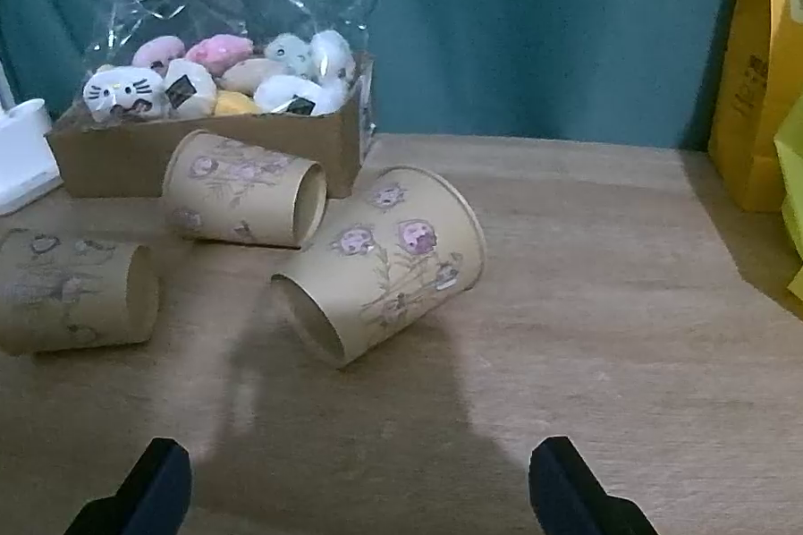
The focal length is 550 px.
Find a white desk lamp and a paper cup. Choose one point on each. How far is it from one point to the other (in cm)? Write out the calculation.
White desk lamp: at (17, 168), depth ≈ 44.5 cm
Paper cup: at (404, 245), depth ≈ 23.2 cm
Difference across the image ≈ 36.3 cm
Depth difference = 44.5 − 23.2 = 21.3 cm
Straight-line distance = √(difference across the image² + depth difference²) = √(36.3² + 21.3²) = 42.1 cm
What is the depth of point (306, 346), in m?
0.265
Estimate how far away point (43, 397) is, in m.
0.255
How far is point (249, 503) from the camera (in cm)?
20.2
